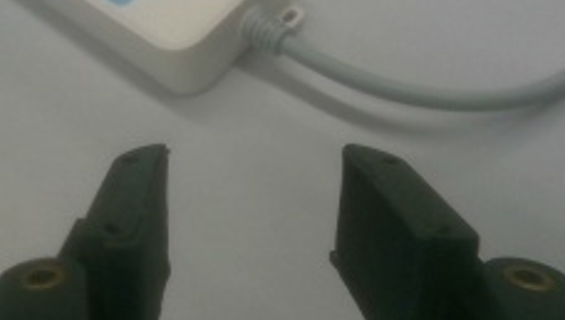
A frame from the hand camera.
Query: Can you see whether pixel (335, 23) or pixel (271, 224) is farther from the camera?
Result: pixel (335, 23)
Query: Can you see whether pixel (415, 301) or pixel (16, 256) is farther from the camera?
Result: pixel (16, 256)
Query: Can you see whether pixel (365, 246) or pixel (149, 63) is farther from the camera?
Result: pixel (149, 63)
